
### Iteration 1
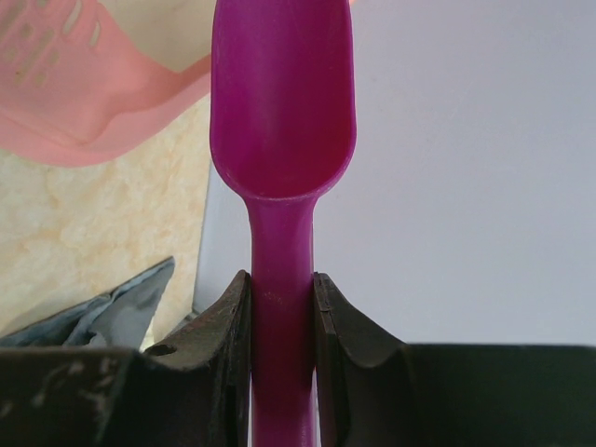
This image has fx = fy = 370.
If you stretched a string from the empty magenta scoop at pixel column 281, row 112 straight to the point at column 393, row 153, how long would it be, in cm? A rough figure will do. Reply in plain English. A straight line from the empty magenta scoop at pixel column 281, row 112 to the point at column 393, row 153 would be 25 cm long.
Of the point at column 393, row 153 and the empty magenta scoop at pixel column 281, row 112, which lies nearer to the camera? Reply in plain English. In the comparison between the point at column 393, row 153 and the empty magenta scoop at pixel column 281, row 112, the closer to the camera is the empty magenta scoop at pixel column 281, row 112.

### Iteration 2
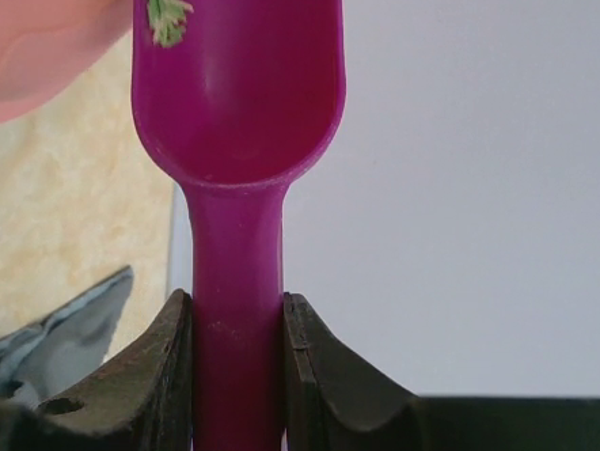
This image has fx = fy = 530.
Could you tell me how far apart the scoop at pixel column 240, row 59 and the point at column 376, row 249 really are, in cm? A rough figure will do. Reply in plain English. The straight-line distance between the scoop at pixel column 240, row 59 and the point at column 376, row 249 is 33 cm.
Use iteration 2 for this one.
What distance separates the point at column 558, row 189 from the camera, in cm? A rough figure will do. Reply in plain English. Looking through the camera, the point at column 558, row 189 is about 35 cm away.
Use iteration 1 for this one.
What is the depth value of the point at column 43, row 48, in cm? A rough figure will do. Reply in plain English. Looking through the camera, the point at column 43, row 48 is about 13 cm away.
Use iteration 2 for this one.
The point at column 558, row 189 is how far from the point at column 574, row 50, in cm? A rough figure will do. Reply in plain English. The Euclidean distance from the point at column 574, row 50 to the point at column 558, row 189 measures 9 cm.
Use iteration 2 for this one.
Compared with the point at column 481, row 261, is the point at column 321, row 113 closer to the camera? Yes.
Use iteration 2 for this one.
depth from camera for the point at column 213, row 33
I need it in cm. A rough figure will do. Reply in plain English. The photo places the point at column 213, row 33 at a depth of 14 cm.
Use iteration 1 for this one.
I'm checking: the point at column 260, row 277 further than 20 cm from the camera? No.
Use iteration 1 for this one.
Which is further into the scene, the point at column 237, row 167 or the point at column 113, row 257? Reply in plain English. Of the two, the point at column 237, row 167 and the point at column 113, row 257, the farther is the point at column 113, row 257.
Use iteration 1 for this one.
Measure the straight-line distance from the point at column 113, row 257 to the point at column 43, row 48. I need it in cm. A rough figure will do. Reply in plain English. The distance of the point at column 113, row 257 from the point at column 43, row 48 is about 30 cm.
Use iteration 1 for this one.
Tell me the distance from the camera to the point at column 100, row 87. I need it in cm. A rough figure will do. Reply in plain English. The photo places the point at column 100, row 87 at a depth of 16 cm.
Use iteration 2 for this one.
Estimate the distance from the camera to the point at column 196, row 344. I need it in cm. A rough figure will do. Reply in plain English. Looking through the camera, the point at column 196, row 344 is about 12 cm away.
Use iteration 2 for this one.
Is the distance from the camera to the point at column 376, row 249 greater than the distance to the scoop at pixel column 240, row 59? Yes.
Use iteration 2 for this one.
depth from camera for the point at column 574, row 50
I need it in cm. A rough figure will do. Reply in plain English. Relative to the camera, the point at column 574, row 50 sits at a depth of 31 cm.
